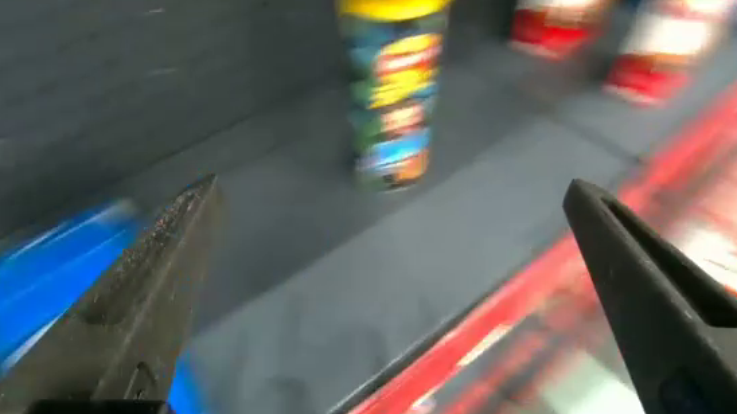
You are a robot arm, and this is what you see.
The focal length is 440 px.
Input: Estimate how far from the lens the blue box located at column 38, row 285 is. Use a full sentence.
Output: The z-distance from the camera to the blue box located at column 38, row 285 is 29.9 cm.
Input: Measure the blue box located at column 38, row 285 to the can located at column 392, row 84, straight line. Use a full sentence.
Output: The blue box located at column 38, row 285 and the can located at column 392, row 84 sit about 30.1 cm from each other.
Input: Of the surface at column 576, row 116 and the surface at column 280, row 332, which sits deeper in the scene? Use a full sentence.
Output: Between the surface at column 576, row 116 and the surface at column 280, row 332, the one lying at greater depth is the surface at column 576, row 116.
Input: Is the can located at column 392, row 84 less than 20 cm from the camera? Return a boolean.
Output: False
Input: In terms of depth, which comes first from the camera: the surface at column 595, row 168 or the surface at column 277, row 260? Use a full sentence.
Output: Between the surface at column 595, row 168 and the surface at column 277, row 260, the one more in the foreground is the surface at column 277, row 260.
